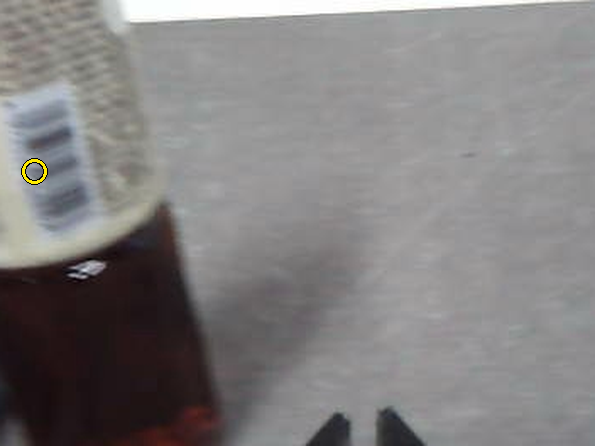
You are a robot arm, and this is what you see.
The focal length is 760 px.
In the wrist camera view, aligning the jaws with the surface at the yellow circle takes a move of 80 mm left and 23 mm up.
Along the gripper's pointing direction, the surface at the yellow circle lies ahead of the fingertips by 78 mm.
